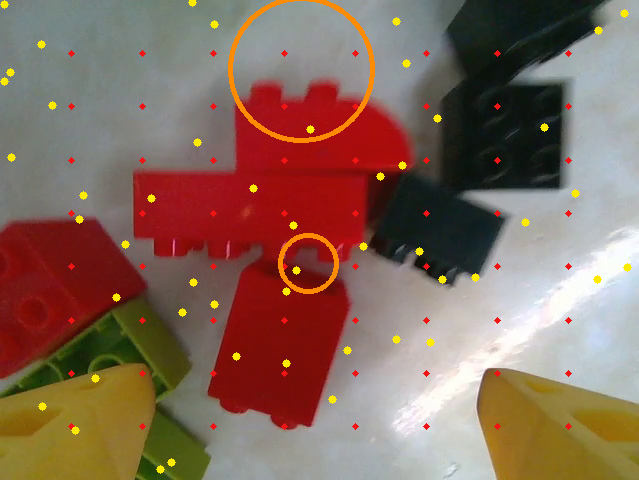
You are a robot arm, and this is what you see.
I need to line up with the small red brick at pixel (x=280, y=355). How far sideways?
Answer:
Roughly 1.0 cm to the left for the small red brick at pixel (x=280, y=355).
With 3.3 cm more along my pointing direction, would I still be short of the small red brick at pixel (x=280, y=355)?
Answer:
No
